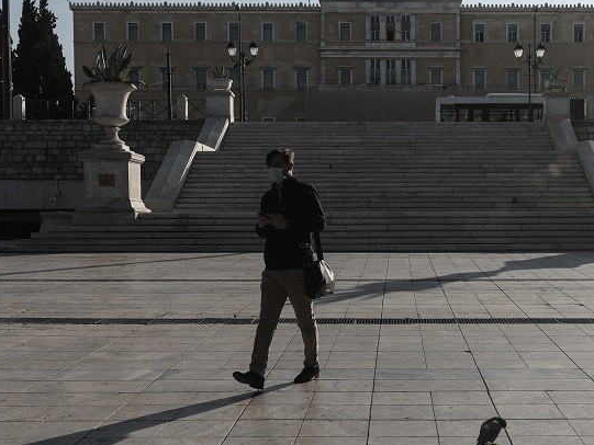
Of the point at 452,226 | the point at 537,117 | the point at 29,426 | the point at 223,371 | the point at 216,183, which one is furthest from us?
the point at 537,117

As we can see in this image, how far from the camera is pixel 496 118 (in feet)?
133

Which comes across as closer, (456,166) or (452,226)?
(452,226)

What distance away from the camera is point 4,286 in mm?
12678

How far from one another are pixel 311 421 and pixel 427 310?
15.3 feet

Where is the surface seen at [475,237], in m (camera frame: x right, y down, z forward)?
(4.04, 0.33, 18.63)

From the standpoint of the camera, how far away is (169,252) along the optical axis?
1869 centimetres

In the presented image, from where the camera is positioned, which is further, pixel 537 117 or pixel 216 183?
pixel 537 117

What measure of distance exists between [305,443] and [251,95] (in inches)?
2544

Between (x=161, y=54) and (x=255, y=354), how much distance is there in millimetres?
65531

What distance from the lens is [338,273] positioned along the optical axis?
545 inches

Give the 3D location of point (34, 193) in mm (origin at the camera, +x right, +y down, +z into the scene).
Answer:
(-9014, -1001, 30936)

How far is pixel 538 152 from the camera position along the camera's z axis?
25308 millimetres

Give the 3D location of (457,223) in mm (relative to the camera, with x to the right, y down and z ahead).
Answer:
(3712, 6, 19155)

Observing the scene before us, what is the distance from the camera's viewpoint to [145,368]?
688cm

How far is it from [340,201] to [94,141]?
1218 cm

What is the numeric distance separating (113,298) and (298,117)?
57396 millimetres

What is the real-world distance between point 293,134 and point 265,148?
1.63 meters

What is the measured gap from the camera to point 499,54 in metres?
65.7

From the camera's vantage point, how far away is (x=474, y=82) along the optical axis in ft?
217

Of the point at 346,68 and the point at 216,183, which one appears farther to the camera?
the point at 346,68

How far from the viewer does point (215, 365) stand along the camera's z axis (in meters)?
6.95

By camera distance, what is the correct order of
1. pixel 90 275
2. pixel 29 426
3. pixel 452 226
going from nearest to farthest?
1. pixel 29 426
2. pixel 90 275
3. pixel 452 226
